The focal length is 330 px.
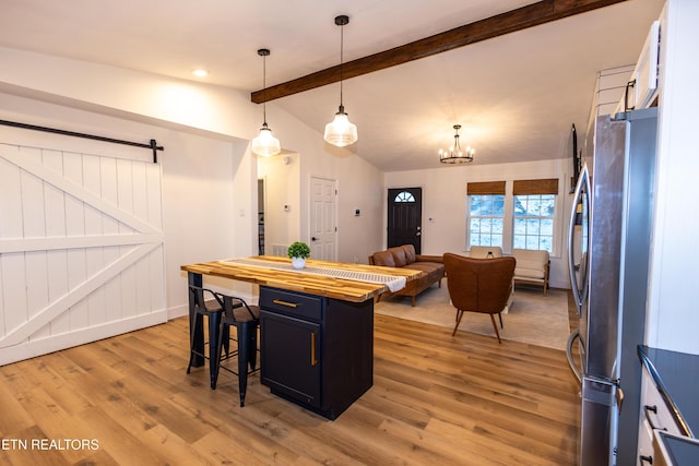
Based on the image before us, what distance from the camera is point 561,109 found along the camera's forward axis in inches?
176

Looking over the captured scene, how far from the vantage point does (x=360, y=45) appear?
321 centimetres

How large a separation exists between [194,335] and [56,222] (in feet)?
6.07

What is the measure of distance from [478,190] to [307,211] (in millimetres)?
3738

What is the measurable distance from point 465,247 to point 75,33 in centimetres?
681

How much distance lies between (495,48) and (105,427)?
447 centimetres

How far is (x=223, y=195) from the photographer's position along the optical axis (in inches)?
188

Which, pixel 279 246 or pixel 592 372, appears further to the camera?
pixel 279 246

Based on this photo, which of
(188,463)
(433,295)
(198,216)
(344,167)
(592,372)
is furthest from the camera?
(344,167)

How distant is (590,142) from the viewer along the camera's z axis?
474 centimetres

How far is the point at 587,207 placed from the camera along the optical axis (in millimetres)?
1601

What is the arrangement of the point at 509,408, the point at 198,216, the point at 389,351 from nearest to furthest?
the point at 509,408
the point at 389,351
the point at 198,216

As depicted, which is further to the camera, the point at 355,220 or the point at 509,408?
the point at 355,220

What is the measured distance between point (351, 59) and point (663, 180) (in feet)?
10.0

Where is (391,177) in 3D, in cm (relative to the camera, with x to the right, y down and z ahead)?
(102, -135, 806)

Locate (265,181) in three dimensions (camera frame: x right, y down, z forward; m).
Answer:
(-1.51, -0.93, 6.00)

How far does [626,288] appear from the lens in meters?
1.42

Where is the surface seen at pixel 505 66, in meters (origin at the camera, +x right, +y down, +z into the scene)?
(1.69, -1.81, 3.61)

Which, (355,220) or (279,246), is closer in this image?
(279,246)

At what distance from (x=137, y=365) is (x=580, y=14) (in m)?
4.85

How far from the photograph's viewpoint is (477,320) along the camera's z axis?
13.9 feet

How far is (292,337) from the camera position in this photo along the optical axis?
7.28 ft

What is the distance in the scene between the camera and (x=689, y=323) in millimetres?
1273
